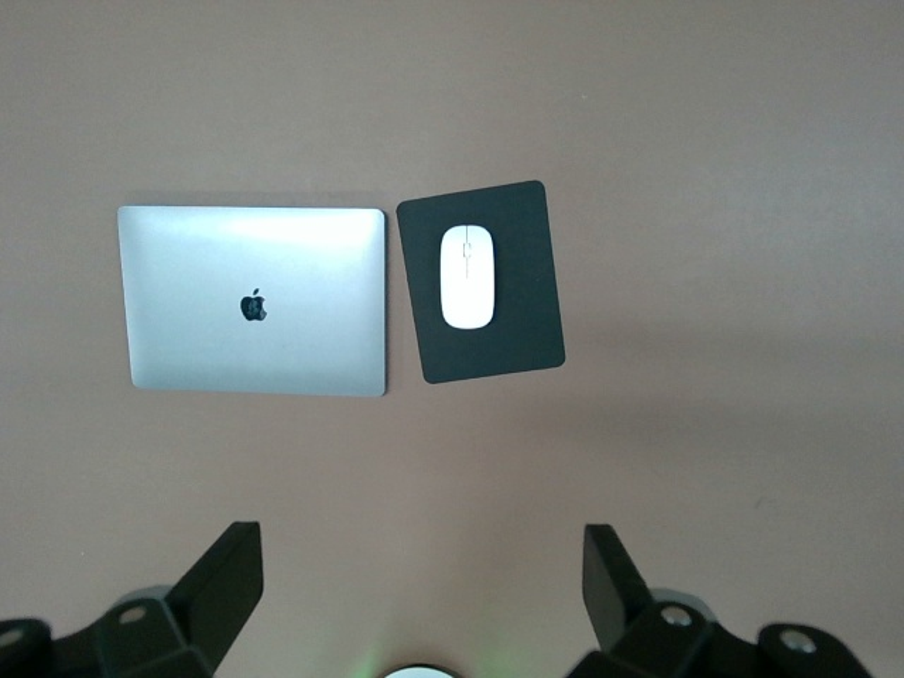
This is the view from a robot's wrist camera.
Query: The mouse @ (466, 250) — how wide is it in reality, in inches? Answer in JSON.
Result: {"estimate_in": 2.2}
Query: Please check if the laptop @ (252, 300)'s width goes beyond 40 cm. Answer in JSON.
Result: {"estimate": false}
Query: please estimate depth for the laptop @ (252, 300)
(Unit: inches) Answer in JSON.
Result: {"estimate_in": 24.5}
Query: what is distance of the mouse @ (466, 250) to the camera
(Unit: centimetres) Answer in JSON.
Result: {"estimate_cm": 59.1}
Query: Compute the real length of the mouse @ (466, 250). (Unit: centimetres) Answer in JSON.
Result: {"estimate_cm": 11.2}
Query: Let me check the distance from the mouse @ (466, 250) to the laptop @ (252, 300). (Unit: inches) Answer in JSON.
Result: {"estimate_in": 9.9}
